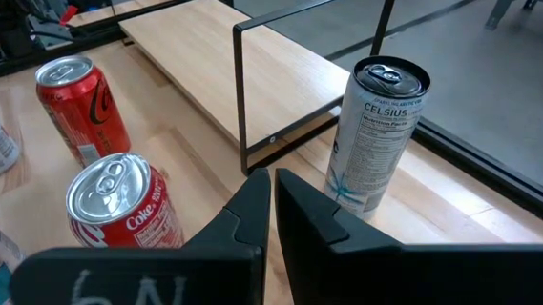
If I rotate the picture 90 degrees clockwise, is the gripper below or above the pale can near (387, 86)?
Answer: above
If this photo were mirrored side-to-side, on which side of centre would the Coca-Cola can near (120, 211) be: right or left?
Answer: right
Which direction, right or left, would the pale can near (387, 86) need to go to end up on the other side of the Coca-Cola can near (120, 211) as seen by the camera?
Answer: left
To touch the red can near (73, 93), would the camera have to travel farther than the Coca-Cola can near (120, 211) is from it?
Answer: yes
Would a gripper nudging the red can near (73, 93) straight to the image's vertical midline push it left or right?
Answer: right
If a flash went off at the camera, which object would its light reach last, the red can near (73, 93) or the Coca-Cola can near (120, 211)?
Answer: the red can
